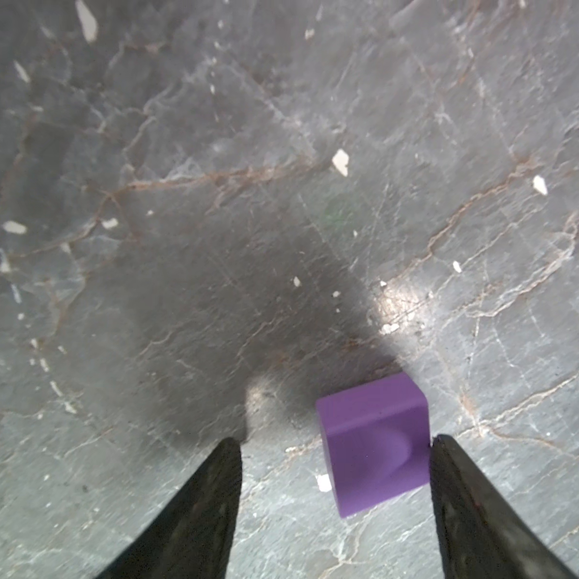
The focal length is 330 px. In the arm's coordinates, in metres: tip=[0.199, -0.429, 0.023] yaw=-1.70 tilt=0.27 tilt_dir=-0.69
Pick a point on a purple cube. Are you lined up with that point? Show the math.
Purple cube: pixel (373, 417)
Spot straight below the gripper: (333, 461)
Error right in the picture ≈ 0.010 m
Error up in the picture ≈ 0.014 m
Picture right, in the arm's axes = (cos(yaw), sin(yaw)) = (cos(-1.70), sin(-1.70)) = (-0.129, -0.992)
Picture up, in the arm's axes = (-sin(yaw), cos(yaw)) = (0.992, -0.129)
Move = error right · picture right + error up · picture up = 0.010 · (-0.129, -0.992) + 0.014 · (0.992, -0.129) = (0.013, -0.012) m
New position = tip + move = (0.199, -0.429) + (0.013, -0.012) = (0.212, -0.441) m
Length of the move = √(0.013² + (-0.012)²) = 0.018 m
Lined up (within 0.02 m)? 0.018 < 0.02, so yes
